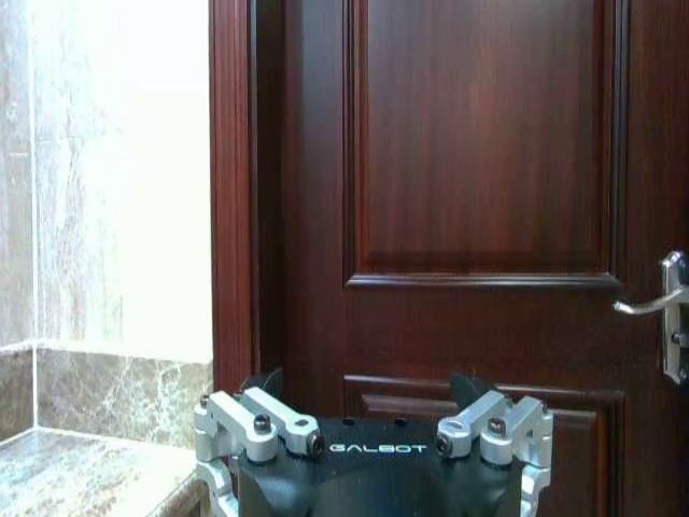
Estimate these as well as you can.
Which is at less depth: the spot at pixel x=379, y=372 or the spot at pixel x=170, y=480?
Of the spot at pixel x=379, y=372 and the spot at pixel x=170, y=480, nearest the camera position is the spot at pixel x=170, y=480.

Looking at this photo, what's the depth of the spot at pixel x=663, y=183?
In this image, the depth of the spot at pixel x=663, y=183 is roughly 0.544 m.

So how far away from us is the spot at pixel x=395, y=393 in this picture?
The z-distance from the camera to the spot at pixel x=395, y=393 is 0.638 m.

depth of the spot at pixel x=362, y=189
In camera coordinates, the spot at pixel x=362, y=189 has a depth of 0.645 m.

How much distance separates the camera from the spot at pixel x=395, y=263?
The spot at pixel x=395, y=263 lies at roughly 0.634 m from the camera.

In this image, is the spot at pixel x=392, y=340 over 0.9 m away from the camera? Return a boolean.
False

